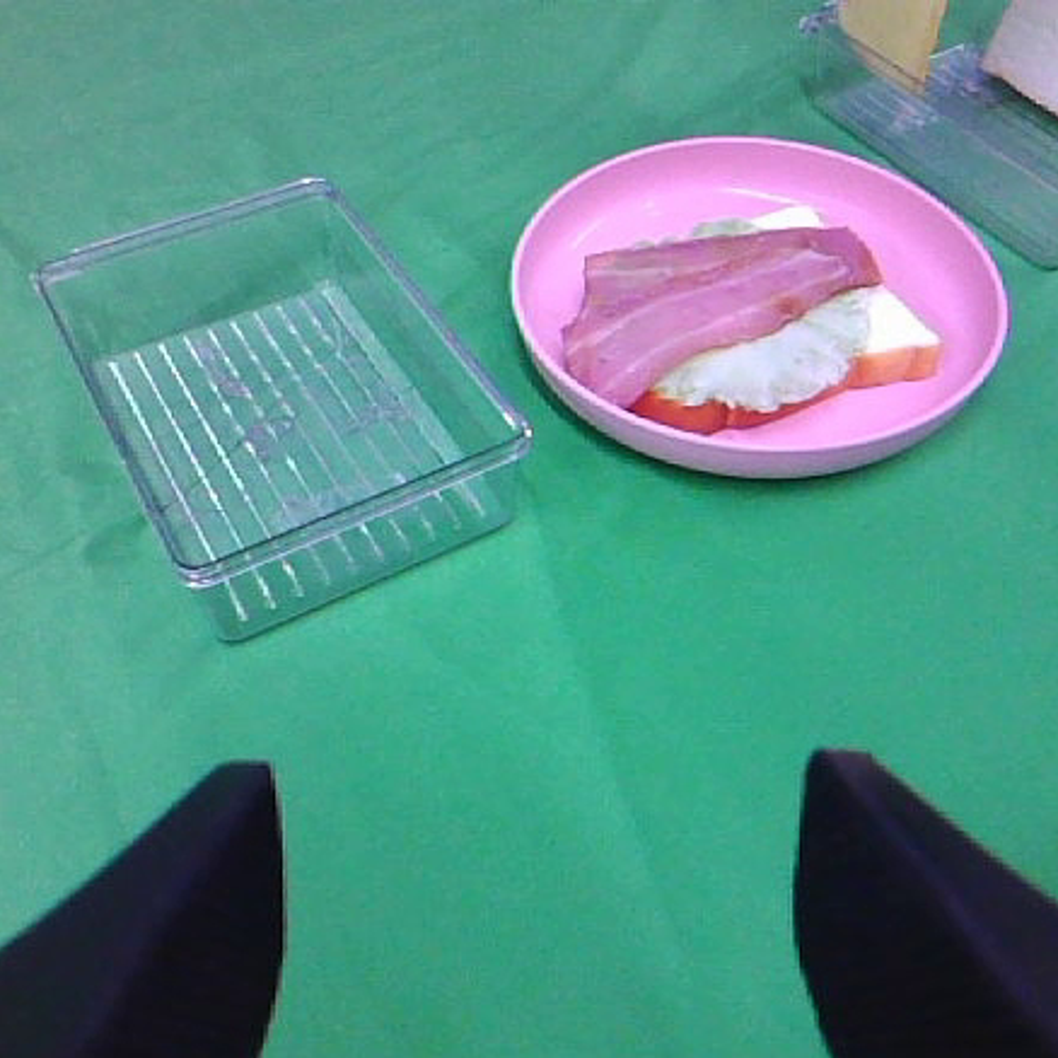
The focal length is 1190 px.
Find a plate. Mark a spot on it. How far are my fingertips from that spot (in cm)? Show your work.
Where the fingertips would meet: pixel (533, 840), depth ~ 12.1 cm
Plate: pixel (670, 187), depth ~ 57.7 cm
Ahead = object depth - fingertip depth = 57.7 - 12.1 = 45.6 cm
Right of the fingertips ~ 6.6 cm
Down from the fingertips ~ -19.6 cm
Distance = sqrt(ahead**2 + right**2 + down**2) = sqrt(45.6**2 + 6.6**2 + (-19.6)**2) = 50.1 cm
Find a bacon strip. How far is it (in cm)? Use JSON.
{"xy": [679, 300], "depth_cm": 49.7}
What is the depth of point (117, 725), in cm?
40.7
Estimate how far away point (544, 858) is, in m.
0.377
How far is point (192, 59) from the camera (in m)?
0.695
